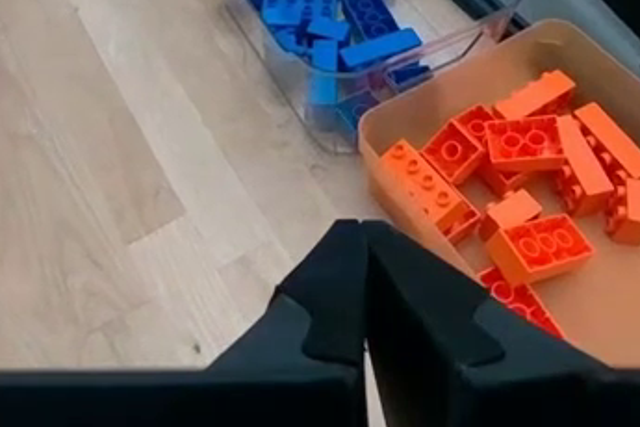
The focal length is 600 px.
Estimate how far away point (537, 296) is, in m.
0.37
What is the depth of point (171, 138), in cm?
47.6
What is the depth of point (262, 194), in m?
0.44
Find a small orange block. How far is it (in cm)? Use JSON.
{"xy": [631, 210], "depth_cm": 38.6}
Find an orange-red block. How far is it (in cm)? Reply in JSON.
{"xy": [537, 249], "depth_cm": 37.1}
